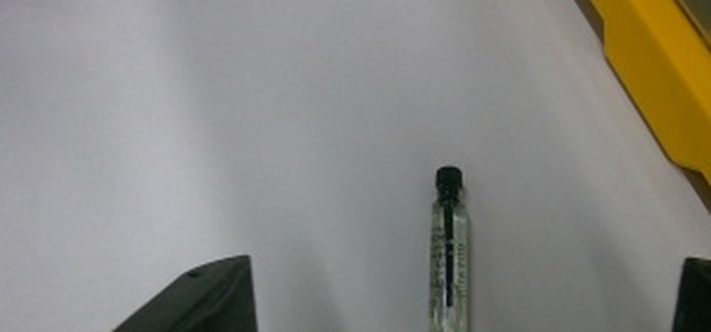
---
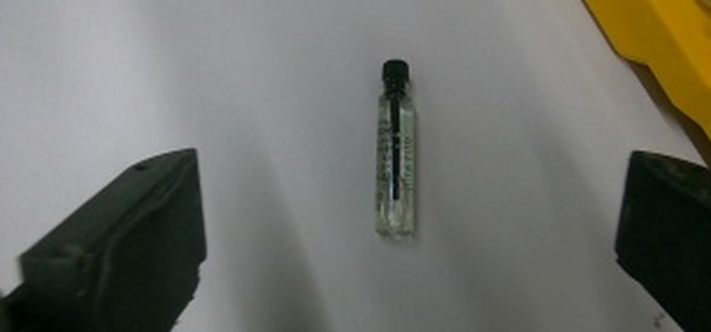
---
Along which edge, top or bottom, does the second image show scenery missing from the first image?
bottom
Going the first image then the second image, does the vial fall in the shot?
no
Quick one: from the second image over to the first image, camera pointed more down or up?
up
